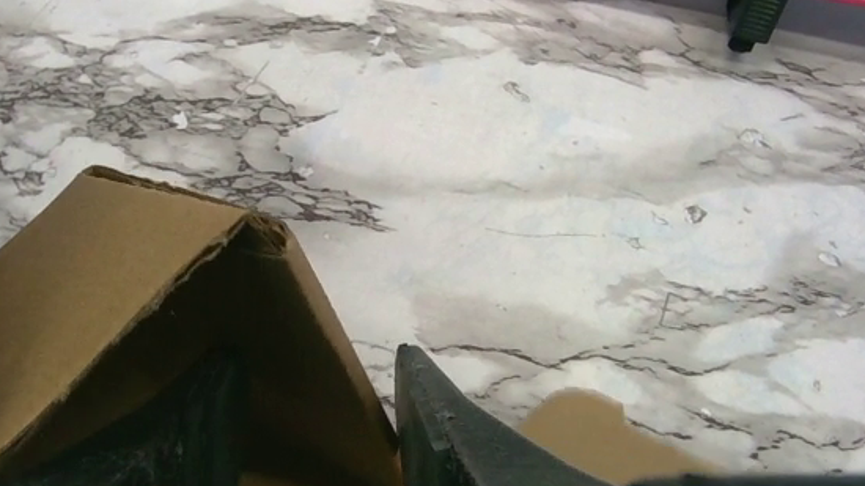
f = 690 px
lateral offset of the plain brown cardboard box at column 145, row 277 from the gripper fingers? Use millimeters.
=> 24 left
